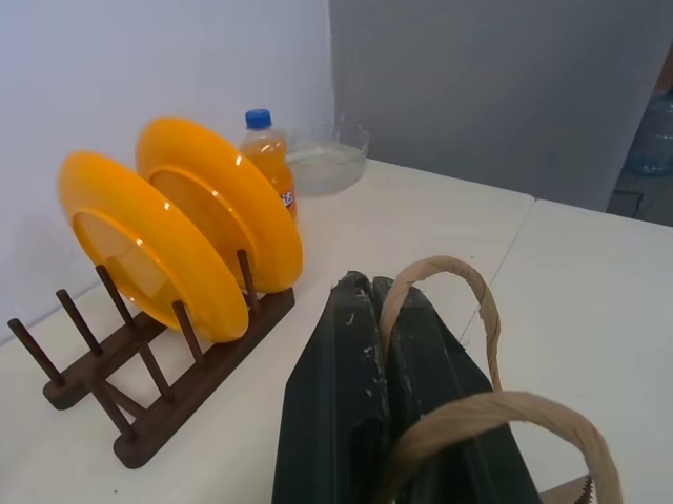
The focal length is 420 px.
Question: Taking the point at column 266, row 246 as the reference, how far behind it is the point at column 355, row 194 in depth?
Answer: The point at column 355, row 194 sits 0.264 meters further back.

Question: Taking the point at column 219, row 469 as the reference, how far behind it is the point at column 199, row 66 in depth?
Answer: The point at column 199, row 66 sits 0.199 meters further back.

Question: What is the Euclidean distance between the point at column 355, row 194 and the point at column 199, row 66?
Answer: Just about 0.264 meters.

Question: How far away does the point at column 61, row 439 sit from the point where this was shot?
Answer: Depth: 0.324 meters.

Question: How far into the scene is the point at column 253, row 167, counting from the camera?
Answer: It's 0.307 meters away.

